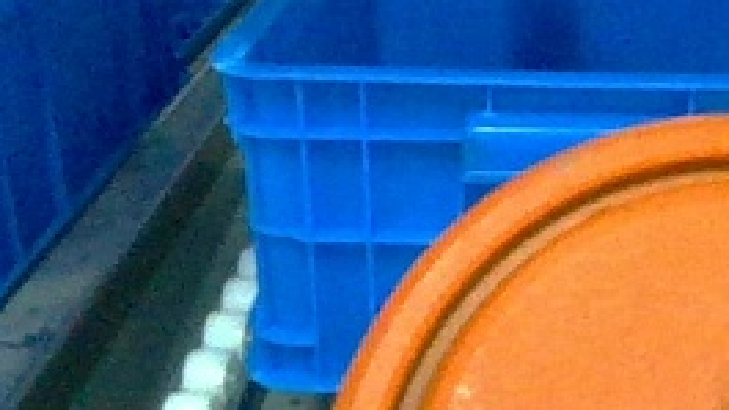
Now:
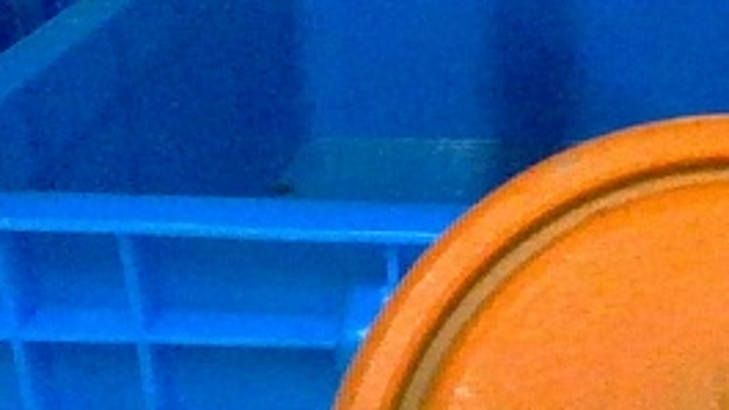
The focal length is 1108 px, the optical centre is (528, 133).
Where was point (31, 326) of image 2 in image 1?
[310, 131]
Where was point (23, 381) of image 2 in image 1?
[303, 160]
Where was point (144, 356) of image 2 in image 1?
[364, 147]
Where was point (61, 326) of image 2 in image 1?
[325, 132]
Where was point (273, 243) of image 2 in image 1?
[431, 89]
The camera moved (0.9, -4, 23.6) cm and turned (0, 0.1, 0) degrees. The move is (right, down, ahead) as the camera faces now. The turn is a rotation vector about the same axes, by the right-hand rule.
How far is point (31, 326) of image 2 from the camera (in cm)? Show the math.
In image 1: (310, 131)
Lens distortion: small
Without the rotation = (310, 131) rotated by (0, -0.1, 0) degrees = (308, 131)
Shift in x = 308 − 31 = 277 px
Pixels from centre = 308 − 528 = -220 px
Depth = (focal length × move right − pixels from centre × move ahead) ÷ shift = (1108 × 0.9 − (-220) × 23.6) ÷ 277 = (997.2 − (-5192)) ÷ 277 = 6189.2 ÷ 277 = 22.3 cm
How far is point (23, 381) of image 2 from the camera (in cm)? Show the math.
In image 1: (303, 160)
Lens distortion: small
Without the rotation = (303, 160) rotated by (0, -0.1, 0) degrees = (301, 160)
Shift in x = 301 − 23 = 278 px
Pixels from centre = 301 − 528 = -227 px
Depth = (focal length × move right − pixels from centre × move ahead) ÷ shift = (1108 × 0.9 − (-227) × 23.6) ÷ 278 = (997.2 − (-5357.2)) ÷ 278 = 6354.4 ÷ 278 = 22.9 cm
